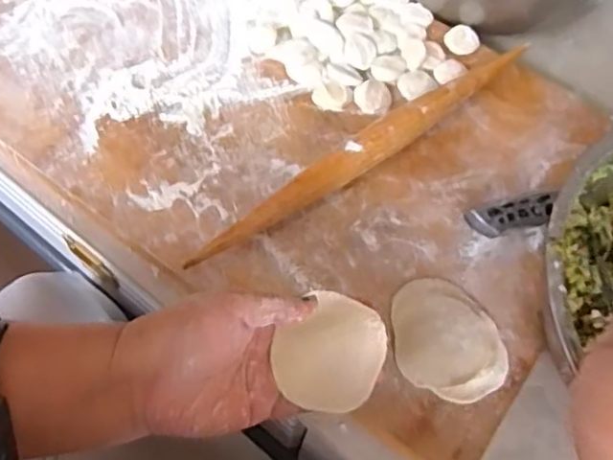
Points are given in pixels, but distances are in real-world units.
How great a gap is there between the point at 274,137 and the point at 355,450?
259 mm

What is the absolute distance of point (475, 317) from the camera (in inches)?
18.49

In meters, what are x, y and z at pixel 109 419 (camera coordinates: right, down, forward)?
(-0.100, 0.096, 0.322)

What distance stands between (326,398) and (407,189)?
0.23m

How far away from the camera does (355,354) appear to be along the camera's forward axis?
1.195 ft

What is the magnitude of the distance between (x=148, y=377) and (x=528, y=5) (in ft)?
1.56

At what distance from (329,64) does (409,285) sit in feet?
0.72

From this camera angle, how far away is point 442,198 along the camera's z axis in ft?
1.75

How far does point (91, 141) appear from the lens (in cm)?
53.0

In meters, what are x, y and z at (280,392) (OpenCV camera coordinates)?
(-0.015, 0.090, 0.359)

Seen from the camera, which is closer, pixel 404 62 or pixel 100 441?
pixel 100 441

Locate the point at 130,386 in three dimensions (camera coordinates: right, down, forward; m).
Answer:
(-0.088, 0.079, 0.321)

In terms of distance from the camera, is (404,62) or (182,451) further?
(182,451)

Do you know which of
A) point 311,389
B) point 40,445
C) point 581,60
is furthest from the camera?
point 581,60

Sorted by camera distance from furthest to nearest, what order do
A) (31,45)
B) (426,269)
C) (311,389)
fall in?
(31,45)
(426,269)
(311,389)

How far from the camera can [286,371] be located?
0.36 meters

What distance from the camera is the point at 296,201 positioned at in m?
0.50

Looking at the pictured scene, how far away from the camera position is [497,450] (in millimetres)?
459

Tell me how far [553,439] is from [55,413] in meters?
0.34

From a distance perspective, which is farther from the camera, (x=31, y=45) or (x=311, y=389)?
(x=31, y=45)

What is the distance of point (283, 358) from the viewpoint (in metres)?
0.36

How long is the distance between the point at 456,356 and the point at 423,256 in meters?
0.09

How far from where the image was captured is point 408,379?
1.484ft
